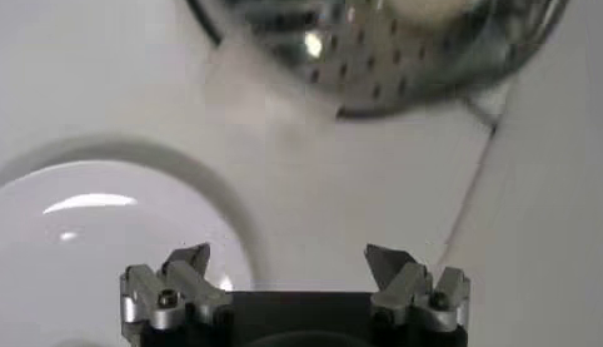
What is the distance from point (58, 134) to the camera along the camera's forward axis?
1.287ft

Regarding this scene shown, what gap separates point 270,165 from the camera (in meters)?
0.46

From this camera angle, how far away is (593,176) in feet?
1.35

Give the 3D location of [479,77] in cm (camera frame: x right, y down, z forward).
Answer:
(12.6, -6.9, 29.8)

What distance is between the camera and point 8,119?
1.238 feet

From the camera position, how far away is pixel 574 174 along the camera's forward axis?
0.43 meters

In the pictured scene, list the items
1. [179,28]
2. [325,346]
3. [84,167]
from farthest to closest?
[179,28] → [84,167] → [325,346]

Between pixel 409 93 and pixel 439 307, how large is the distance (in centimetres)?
22.2

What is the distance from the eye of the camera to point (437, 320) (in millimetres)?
150

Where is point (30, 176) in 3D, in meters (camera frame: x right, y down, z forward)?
(-0.255, 0.003, 0.364)

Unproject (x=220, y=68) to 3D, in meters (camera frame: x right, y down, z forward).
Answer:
(-0.051, -0.066, 0.251)

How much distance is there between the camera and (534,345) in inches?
15.40

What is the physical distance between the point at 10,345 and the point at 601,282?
540mm

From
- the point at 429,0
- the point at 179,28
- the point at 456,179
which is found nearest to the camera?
the point at 429,0

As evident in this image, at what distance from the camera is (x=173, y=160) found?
1.406 ft

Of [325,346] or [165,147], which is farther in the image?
[165,147]

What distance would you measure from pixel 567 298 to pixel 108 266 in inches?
17.06

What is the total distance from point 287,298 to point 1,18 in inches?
16.05

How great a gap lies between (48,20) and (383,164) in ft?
1.31

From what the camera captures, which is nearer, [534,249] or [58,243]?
[58,243]

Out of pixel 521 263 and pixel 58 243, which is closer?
pixel 58 243

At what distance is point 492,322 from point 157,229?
358 millimetres

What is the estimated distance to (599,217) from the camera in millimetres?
390
